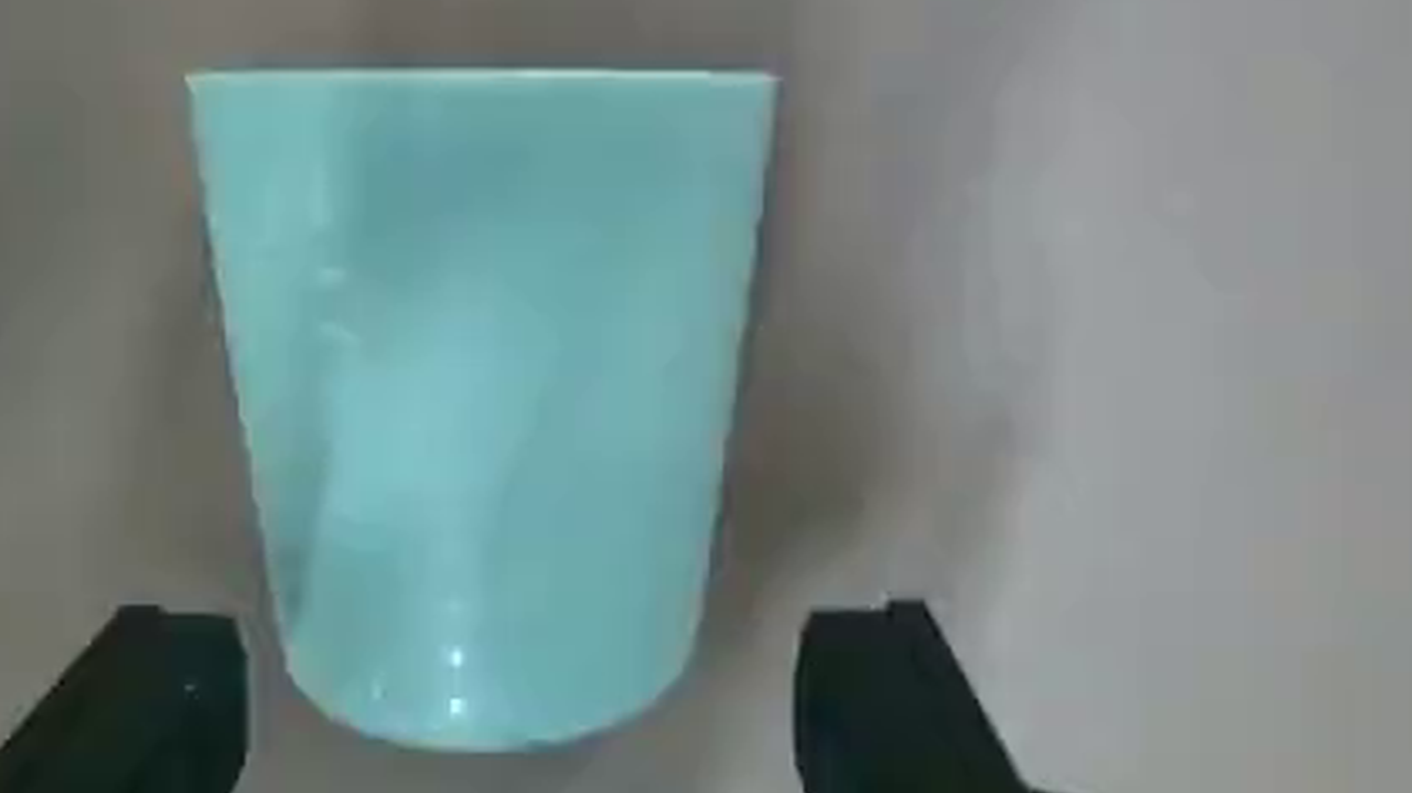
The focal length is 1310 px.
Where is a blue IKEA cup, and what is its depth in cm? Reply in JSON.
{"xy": [485, 267], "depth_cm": 14.2}
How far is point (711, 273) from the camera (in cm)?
15.5
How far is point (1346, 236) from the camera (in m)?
0.198
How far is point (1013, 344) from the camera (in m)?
0.201
